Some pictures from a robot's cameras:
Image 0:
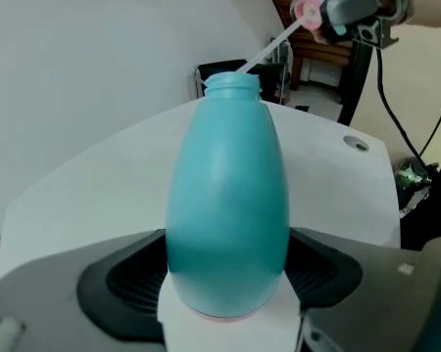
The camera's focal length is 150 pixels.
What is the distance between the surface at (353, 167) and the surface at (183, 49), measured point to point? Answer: approximately 130.6 centimetres
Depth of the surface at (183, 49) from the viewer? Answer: approximately 89.7 centimetres
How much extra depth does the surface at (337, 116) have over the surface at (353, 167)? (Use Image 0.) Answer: approximately 179.2 centimetres
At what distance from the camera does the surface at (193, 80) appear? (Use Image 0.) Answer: approximately 110.1 centimetres
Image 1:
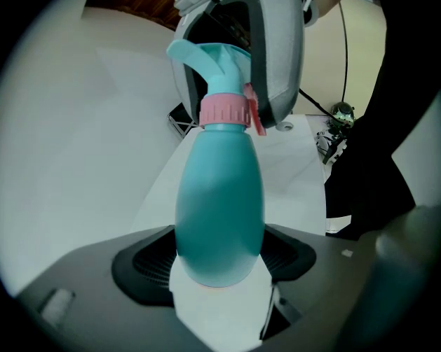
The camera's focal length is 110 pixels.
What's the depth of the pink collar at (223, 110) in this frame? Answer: approximately 5.3 centimetres
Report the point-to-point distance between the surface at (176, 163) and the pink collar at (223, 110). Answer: approximately 46.2 centimetres
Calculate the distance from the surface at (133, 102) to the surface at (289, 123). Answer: approximately 128.2 centimetres
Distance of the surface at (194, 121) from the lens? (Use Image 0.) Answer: approximately 6.5 centimetres
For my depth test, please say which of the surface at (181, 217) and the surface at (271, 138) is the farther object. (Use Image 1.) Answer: the surface at (271, 138)
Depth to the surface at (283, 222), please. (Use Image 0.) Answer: approximately 6.3 centimetres
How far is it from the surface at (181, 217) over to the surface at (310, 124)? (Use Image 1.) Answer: approximately 192.3 centimetres
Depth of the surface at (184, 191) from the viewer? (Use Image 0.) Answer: approximately 6.3 centimetres
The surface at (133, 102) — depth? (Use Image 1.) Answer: approximately 72.3 centimetres
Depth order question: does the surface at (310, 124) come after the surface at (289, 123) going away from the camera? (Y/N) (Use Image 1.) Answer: Y
